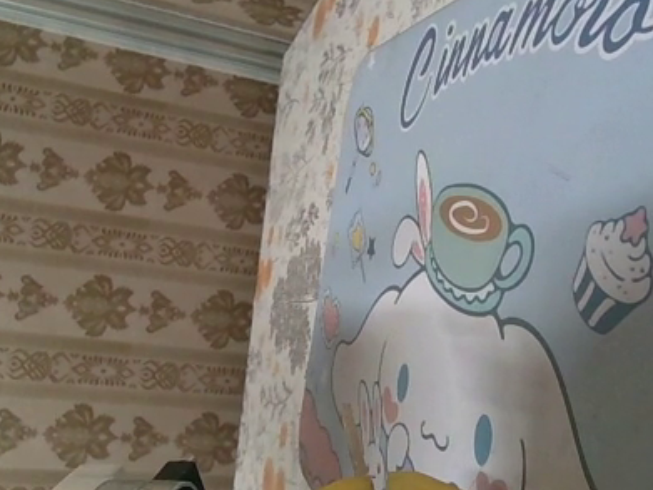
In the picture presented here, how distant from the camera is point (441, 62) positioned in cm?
13.6

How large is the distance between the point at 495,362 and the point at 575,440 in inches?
0.89

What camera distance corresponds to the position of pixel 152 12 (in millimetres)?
757

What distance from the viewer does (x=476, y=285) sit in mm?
112

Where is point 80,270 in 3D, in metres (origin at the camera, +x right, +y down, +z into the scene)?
(-0.270, 0.028, 0.737)

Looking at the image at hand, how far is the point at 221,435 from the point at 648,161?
73.7 cm

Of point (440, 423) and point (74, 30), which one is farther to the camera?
point (74, 30)

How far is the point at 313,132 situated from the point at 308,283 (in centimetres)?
13.4

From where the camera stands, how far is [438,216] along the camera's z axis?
129 mm

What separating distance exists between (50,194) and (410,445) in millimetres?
692

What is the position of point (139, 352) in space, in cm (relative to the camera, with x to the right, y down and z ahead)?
(-20.9, 12.0, 74.4)

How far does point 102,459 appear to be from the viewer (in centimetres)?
72.0

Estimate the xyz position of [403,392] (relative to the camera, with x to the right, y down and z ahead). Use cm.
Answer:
(1.6, 3.1, 13.6)

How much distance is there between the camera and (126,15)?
0.755 m

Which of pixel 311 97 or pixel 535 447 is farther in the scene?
pixel 311 97

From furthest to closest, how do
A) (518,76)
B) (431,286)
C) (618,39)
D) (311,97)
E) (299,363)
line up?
(311,97) > (299,363) > (431,286) > (518,76) > (618,39)

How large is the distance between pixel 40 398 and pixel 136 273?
165 mm

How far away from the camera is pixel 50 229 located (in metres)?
0.733

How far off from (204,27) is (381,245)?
27.06 inches

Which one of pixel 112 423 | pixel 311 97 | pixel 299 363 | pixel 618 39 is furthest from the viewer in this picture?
pixel 112 423

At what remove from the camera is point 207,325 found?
30.29 inches

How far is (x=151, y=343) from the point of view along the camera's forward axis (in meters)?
0.749

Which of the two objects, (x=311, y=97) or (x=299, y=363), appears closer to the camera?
(x=299, y=363)
